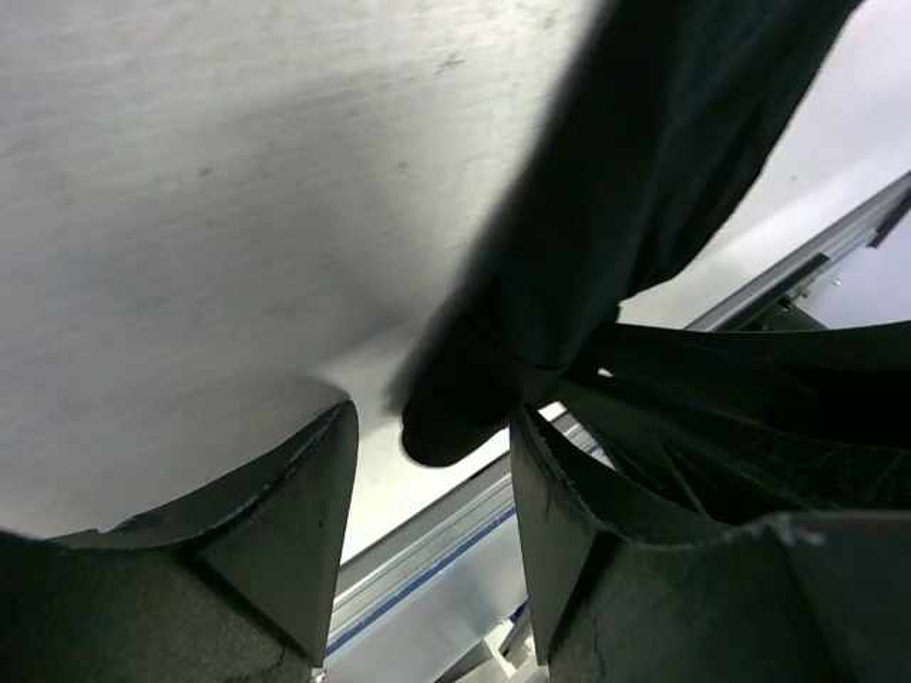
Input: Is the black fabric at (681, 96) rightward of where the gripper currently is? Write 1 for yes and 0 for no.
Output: 1
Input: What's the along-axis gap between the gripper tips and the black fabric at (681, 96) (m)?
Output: 0.042 m from the fingertips.
